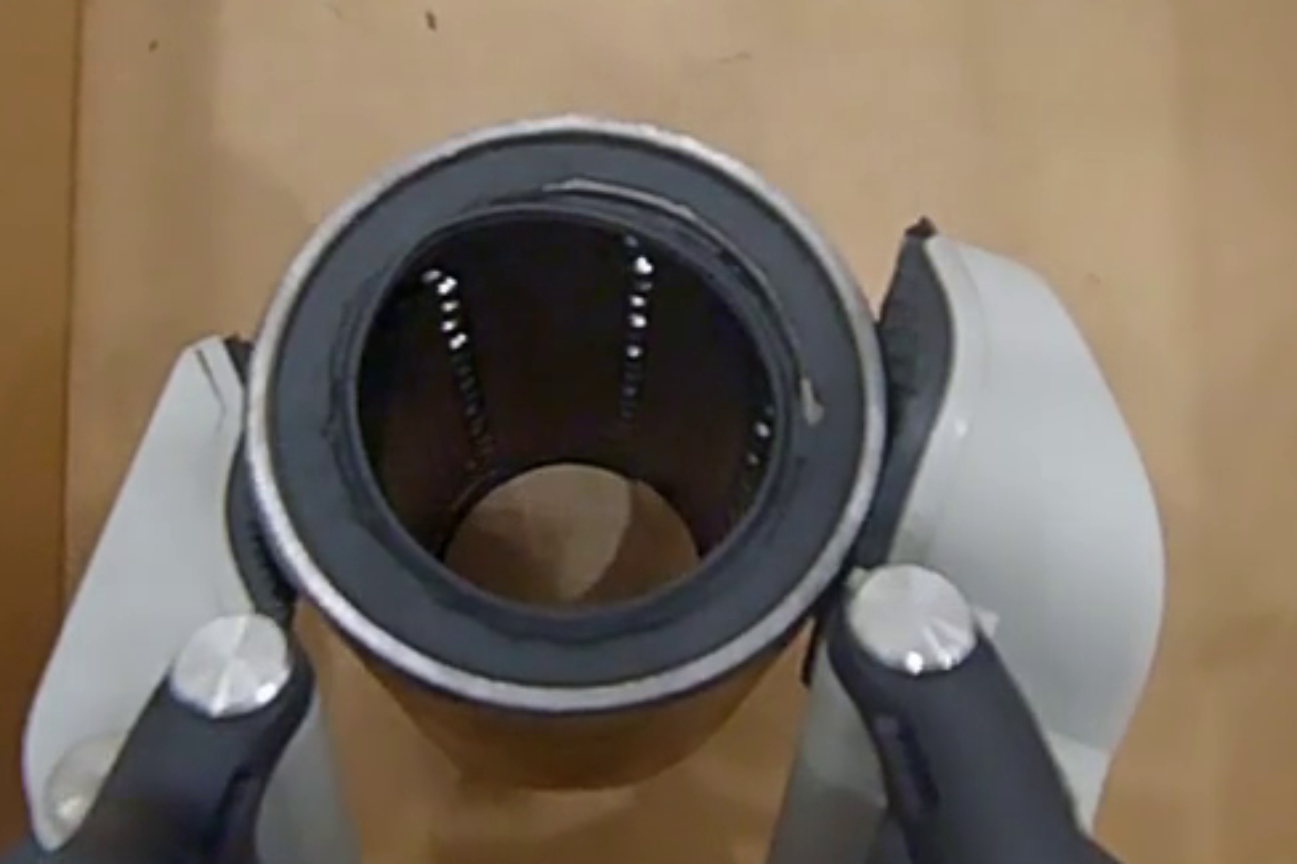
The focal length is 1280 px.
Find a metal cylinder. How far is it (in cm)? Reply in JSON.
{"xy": [559, 389], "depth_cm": 14.3}
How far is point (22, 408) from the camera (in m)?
0.158
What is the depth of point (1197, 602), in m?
0.174
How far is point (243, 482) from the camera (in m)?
0.105
